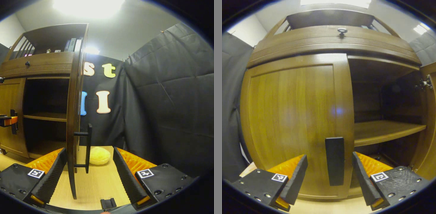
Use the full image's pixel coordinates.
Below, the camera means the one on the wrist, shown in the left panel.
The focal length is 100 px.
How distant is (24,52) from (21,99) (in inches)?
24.26

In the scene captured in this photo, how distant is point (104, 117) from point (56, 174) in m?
1.084

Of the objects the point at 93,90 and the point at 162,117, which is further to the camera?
the point at 93,90

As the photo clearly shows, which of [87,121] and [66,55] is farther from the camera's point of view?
[87,121]

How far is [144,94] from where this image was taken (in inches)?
35.01

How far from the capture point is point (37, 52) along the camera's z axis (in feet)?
2.067

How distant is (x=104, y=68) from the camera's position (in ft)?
4.129

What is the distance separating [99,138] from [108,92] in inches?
25.77

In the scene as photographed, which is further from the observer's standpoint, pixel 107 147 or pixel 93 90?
pixel 93 90

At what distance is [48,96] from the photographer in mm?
688

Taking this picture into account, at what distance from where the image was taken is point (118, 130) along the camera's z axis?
116.8cm

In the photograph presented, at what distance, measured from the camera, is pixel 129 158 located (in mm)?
108

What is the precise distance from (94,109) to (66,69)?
2.538 feet

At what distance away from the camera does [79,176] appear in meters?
0.388

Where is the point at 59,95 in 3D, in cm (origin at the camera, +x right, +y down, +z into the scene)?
(-38.5, -11.1, 71.6)

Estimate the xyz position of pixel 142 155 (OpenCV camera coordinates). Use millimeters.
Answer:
(370, 530, 787)

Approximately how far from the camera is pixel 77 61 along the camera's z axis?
5.34 inches
